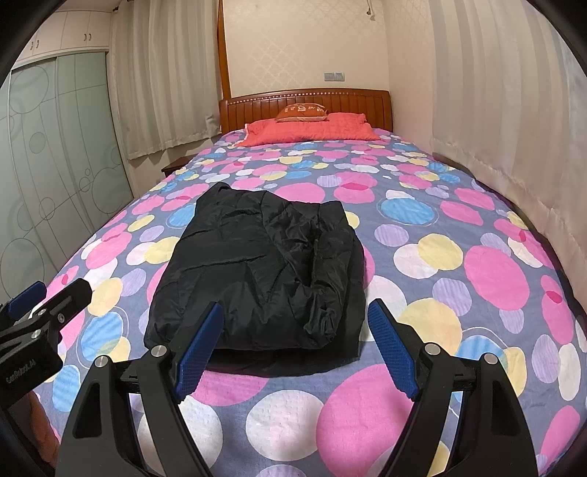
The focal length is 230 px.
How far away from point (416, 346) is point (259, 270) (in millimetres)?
190

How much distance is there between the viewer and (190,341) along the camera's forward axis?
0.252 ft

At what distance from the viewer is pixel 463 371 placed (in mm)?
57

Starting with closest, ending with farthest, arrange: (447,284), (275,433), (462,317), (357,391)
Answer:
(275,433), (357,391), (462,317), (447,284)

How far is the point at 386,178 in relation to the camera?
2.305ft

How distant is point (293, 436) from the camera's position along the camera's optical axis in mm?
168

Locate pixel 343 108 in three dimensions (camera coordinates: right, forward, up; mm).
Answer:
(387, 1600, 1137)

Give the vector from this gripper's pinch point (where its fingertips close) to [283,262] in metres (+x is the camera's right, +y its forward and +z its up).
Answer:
(-0.015, 0.125, 0.018)

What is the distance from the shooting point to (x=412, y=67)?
0.958 m

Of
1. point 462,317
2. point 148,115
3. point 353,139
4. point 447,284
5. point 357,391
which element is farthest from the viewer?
point 148,115

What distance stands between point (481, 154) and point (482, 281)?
601 millimetres

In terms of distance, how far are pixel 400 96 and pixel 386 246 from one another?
156.4 centimetres

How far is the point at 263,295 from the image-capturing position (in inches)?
8.63

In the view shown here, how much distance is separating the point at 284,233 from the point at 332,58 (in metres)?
1.925

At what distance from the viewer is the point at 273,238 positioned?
0.293 meters

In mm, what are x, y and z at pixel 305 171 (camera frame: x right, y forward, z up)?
(34, 809, 277)

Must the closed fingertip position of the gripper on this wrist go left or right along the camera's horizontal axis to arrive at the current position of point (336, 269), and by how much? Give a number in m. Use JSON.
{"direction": "right", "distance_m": 0.048}

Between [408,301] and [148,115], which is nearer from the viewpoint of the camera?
[408,301]

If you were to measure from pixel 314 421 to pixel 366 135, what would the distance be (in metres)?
1.497

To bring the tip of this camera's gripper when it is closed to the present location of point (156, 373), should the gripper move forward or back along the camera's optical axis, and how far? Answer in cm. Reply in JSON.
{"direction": "back", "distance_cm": 7.3}

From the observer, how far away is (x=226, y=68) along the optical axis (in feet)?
4.802

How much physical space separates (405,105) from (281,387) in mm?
1746

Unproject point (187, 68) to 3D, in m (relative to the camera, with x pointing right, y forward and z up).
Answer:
(-0.969, 1.372, 1.579)

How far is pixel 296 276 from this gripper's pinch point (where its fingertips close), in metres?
0.108

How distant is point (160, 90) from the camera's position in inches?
56.07

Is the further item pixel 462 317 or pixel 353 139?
pixel 353 139

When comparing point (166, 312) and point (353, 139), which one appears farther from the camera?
point (353, 139)
